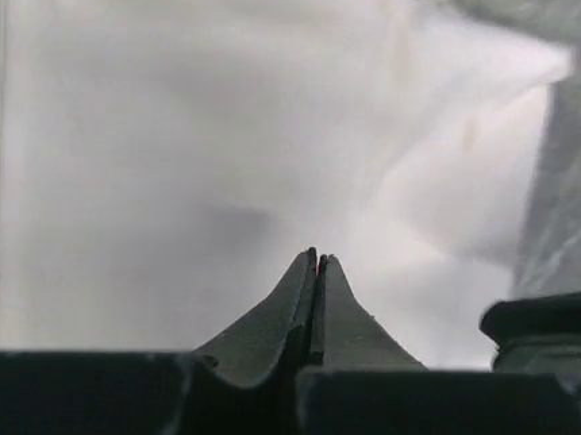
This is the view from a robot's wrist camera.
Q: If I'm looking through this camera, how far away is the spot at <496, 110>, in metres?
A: About 0.257 m from the camera.
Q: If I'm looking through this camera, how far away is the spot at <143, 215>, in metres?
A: About 0.204 m from the camera.
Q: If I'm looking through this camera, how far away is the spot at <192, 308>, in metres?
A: About 0.220 m from the camera.
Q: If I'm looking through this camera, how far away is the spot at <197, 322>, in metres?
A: About 0.222 m from the camera.
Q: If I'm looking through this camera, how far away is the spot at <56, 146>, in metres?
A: About 0.186 m from the camera.
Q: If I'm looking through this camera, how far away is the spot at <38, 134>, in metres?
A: About 0.183 m from the camera.
